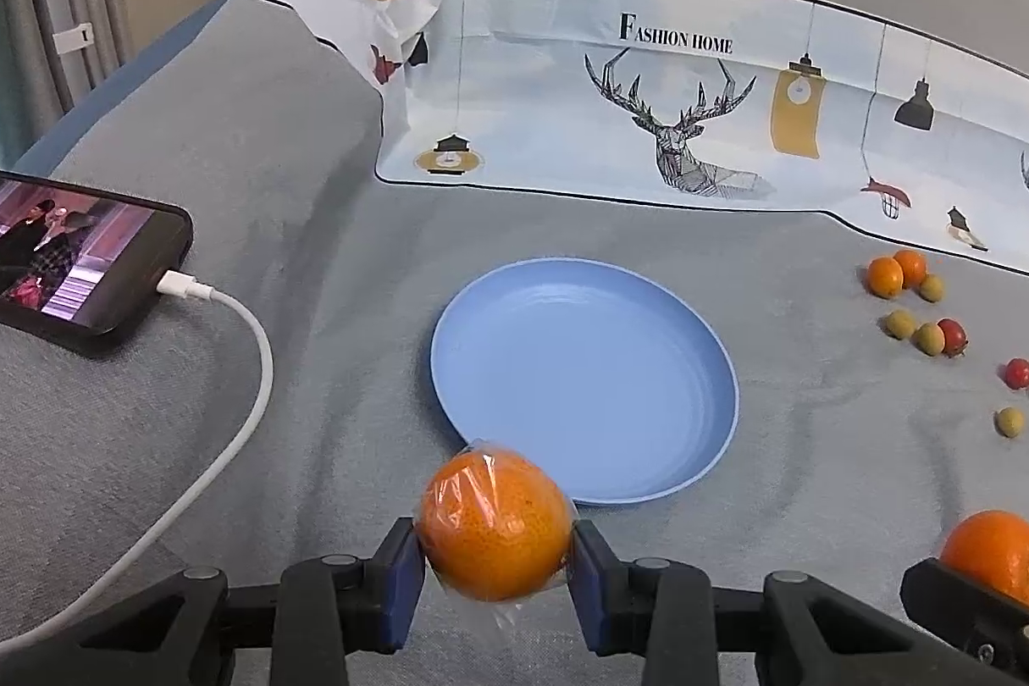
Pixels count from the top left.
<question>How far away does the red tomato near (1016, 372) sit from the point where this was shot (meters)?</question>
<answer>0.451m.</answer>
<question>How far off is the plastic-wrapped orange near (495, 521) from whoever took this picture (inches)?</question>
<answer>5.3in.</answer>
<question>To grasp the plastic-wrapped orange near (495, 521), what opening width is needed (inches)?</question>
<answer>1.4in.</answer>
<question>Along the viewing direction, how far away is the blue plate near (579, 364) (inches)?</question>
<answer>16.5in.</answer>
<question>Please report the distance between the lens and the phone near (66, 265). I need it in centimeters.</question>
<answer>20.9cm.</answer>
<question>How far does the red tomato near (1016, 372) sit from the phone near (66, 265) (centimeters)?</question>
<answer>71.3cm.</answer>
